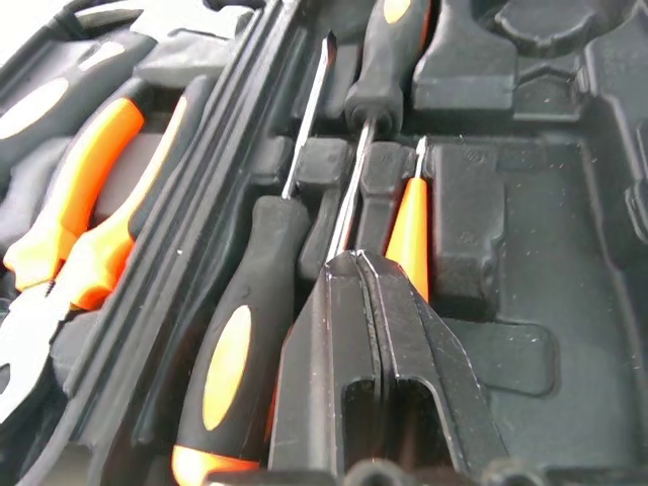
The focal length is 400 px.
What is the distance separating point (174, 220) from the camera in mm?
127

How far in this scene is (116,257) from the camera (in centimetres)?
12.7

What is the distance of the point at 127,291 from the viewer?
0.384ft

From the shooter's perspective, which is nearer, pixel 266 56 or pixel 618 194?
pixel 618 194

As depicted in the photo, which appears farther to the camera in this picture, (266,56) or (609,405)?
(266,56)

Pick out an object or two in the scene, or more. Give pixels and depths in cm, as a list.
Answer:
- thin screwdriver shaft (350, 192): 12.8 cm

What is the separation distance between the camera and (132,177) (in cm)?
15.4

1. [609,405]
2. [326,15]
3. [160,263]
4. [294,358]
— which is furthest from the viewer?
[326,15]

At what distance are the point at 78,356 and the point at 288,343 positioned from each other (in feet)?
0.239

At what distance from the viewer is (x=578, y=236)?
4.76 inches

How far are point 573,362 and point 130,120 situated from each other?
0.591 ft

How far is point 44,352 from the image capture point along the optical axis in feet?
0.379

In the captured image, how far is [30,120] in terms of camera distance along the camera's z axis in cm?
16.8

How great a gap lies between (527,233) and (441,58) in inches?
2.85

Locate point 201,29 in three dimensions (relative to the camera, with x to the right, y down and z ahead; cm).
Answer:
(-6.0, -10.6, 19.7)

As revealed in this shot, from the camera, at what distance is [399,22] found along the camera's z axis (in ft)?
0.530

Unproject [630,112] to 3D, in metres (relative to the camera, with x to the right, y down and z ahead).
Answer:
(0.092, -0.040, 0.120)

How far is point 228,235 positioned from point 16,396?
0.240 feet
